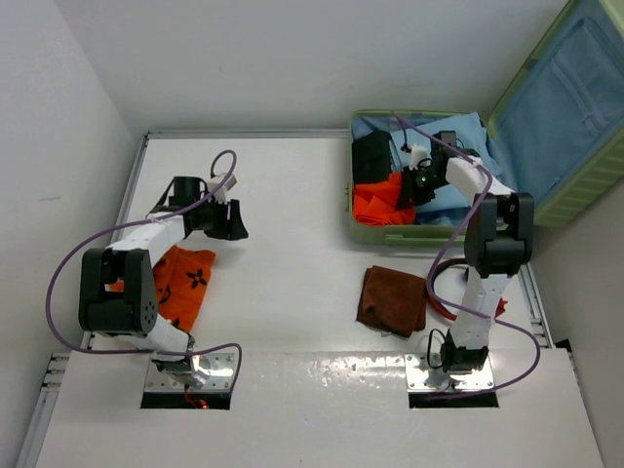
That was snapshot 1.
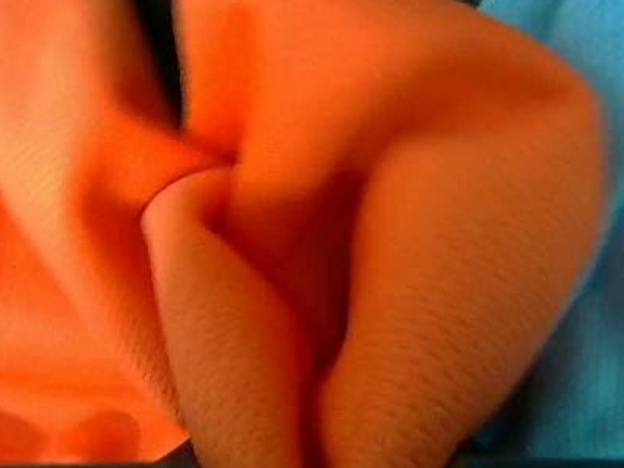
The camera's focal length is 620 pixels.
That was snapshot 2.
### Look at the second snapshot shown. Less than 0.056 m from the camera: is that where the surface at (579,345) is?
no

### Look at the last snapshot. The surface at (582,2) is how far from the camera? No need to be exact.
0.09 m

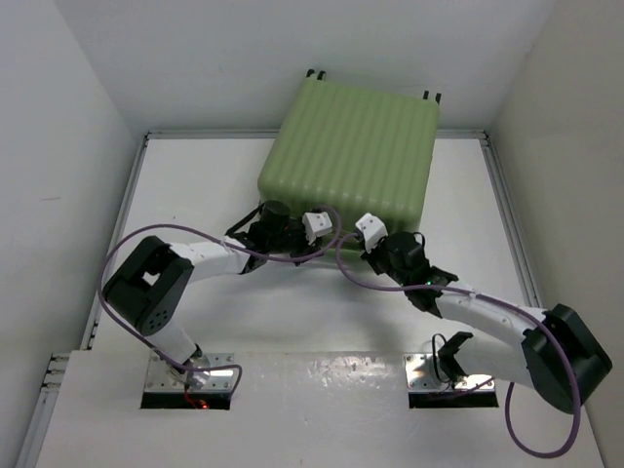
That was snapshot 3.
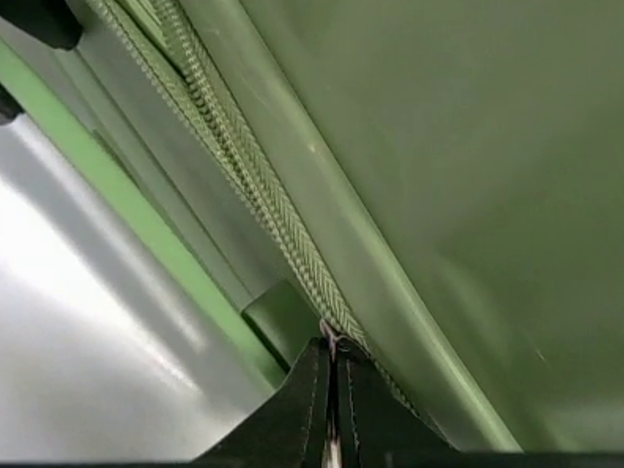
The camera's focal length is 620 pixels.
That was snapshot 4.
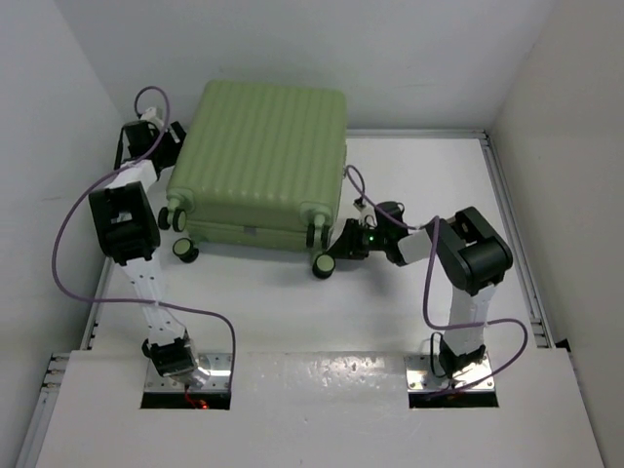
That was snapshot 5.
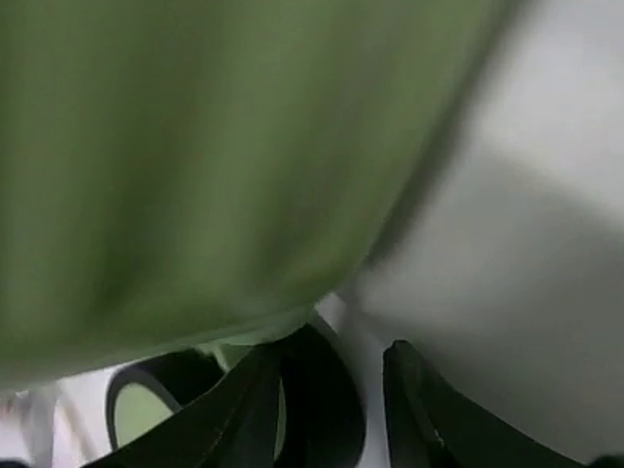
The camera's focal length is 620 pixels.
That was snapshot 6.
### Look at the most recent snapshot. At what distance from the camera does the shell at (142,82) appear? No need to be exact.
0.10 m

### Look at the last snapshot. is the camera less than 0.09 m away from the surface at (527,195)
no

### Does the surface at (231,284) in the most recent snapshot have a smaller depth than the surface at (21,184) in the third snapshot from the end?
yes

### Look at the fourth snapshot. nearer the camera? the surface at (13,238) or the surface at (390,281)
the surface at (390,281)

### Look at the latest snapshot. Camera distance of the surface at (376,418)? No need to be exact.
0.16 m

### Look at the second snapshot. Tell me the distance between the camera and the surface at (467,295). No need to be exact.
0.08 m

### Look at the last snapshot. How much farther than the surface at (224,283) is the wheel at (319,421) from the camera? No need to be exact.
0.04 m

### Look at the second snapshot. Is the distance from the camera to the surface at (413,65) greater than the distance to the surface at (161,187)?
no

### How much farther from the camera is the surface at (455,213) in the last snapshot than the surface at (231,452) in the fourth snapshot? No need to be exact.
0.05 m

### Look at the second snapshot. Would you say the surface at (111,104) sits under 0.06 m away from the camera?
no

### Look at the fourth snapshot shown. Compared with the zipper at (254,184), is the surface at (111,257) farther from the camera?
yes

